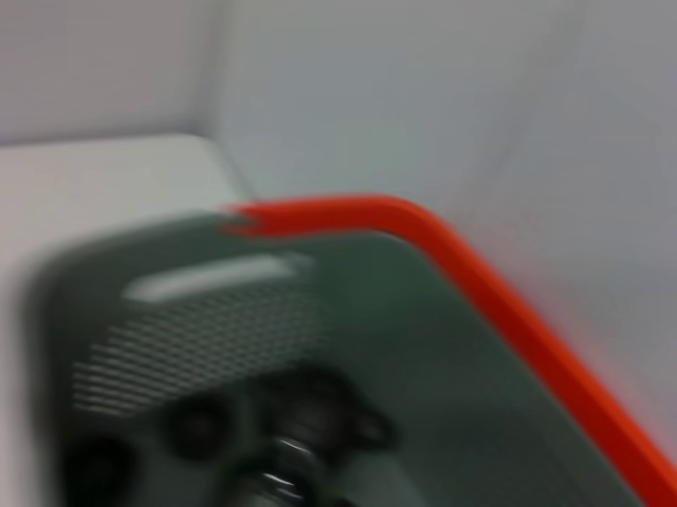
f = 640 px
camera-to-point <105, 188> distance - 640 mm
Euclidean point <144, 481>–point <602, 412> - 292 mm
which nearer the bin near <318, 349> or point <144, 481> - point <144, 481>
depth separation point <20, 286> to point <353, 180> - 218 mm
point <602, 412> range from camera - 334 mm
